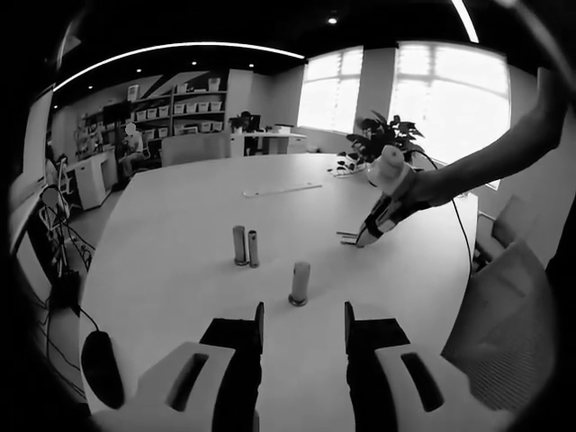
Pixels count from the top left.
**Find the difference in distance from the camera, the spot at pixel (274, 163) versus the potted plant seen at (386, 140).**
159 mm

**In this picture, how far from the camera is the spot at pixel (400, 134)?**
806 mm

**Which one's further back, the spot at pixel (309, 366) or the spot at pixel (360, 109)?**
the spot at pixel (360, 109)

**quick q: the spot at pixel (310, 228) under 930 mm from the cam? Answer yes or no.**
yes

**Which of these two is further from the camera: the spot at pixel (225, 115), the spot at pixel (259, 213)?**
the spot at pixel (225, 115)

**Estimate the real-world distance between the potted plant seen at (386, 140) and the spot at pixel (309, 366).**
939 mm

